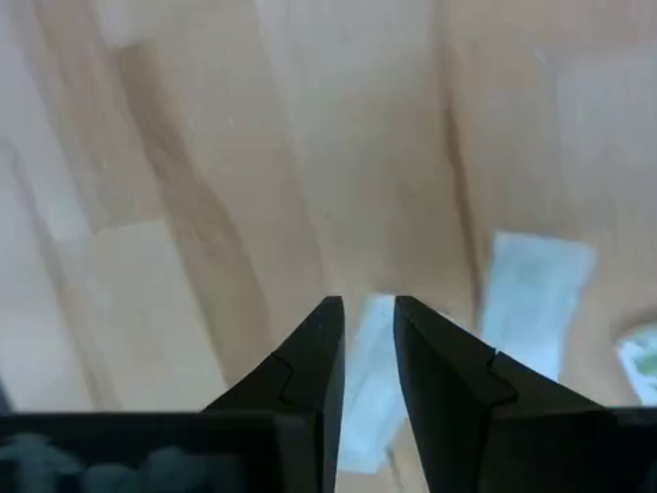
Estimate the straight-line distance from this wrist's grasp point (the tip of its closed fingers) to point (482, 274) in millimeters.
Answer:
29

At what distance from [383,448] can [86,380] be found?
0.107 meters

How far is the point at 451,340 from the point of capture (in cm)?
8.0

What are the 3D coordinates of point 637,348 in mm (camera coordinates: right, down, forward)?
(76, 25, 107)

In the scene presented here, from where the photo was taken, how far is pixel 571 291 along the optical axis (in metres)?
0.107

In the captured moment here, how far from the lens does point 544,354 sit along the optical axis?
0.113 m

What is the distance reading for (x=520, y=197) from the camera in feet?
0.340

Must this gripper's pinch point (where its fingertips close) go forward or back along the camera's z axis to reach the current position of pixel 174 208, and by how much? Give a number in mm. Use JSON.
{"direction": "forward", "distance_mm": 20}

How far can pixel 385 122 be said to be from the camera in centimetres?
10.7

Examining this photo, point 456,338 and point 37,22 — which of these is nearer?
point 456,338

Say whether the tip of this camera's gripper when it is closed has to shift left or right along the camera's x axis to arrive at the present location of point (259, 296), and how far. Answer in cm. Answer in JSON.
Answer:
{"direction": "left", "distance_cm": 3.3}

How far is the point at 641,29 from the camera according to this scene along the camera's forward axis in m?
0.088

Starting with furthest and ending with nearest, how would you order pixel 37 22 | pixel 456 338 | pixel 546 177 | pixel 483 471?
pixel 37 22, pixel 546 177, pixel 456 338, pixel 483 471

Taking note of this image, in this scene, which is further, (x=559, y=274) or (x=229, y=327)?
(x=229, y=327)

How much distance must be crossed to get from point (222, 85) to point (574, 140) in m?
0.085

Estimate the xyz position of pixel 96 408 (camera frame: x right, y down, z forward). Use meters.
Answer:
(-0.084, 0.059, 0.162)

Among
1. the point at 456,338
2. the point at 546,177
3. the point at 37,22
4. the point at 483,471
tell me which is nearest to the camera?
the point at 483,471

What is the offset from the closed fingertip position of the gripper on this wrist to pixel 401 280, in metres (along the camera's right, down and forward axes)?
(0.007, -0.010, 0.008)

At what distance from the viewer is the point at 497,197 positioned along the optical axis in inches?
4.13

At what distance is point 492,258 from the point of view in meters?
0.109

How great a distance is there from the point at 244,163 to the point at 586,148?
0.083m

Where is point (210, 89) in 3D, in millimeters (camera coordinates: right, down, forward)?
(-30, -40, 115)

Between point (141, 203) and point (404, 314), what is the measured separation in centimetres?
8.4

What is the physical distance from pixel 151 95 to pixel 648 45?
0.117m

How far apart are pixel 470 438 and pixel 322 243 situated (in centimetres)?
6.7

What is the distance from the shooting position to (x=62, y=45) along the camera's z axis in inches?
4.81

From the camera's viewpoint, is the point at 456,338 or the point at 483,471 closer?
the point at 483,471
